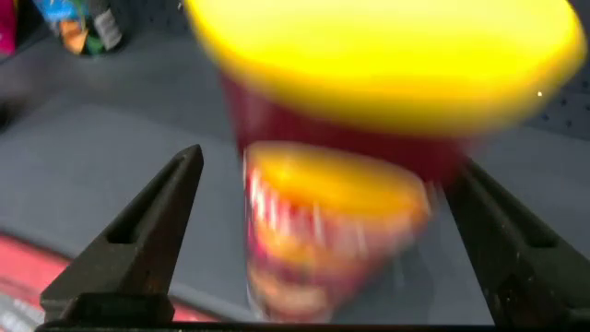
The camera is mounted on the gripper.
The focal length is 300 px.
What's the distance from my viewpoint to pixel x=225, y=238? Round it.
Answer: roughly 24cm
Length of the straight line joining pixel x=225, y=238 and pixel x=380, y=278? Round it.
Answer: roughly 12cm
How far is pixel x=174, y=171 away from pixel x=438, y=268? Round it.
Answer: roughly 22cm
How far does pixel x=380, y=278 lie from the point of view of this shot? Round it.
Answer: roughly 23cm
